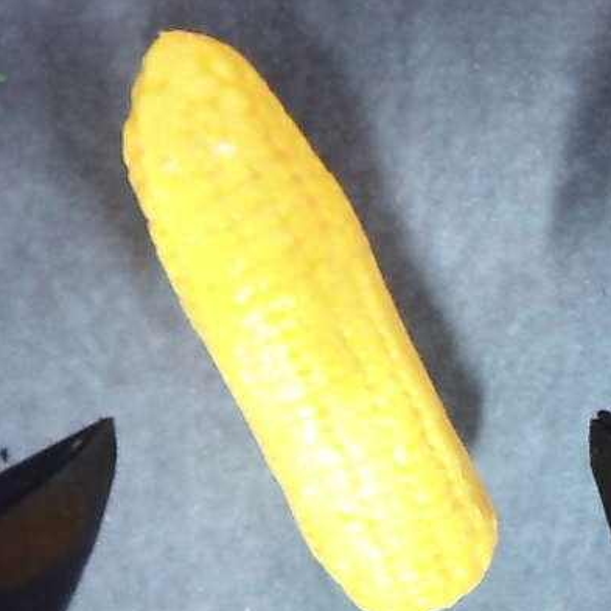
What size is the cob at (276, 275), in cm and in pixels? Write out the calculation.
True size ≈ 12.9 cm
Opposite edges: (154, 43), (451, 605)
Apparent size = √((451 - 154)² + (605 - 43)²) = 636 px
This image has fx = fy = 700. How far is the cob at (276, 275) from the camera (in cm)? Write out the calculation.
Distance from the camera = focal length × true size / apparent size = 700 × 12.9 / 636 = 14.2 cm
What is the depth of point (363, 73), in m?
0.154
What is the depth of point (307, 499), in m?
0.144
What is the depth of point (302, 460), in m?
0.140
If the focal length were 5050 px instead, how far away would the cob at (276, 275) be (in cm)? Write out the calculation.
Distance from the camera = focal length × true size / apparent size = 5050 × 12.9 / 636 = 102.4 cm
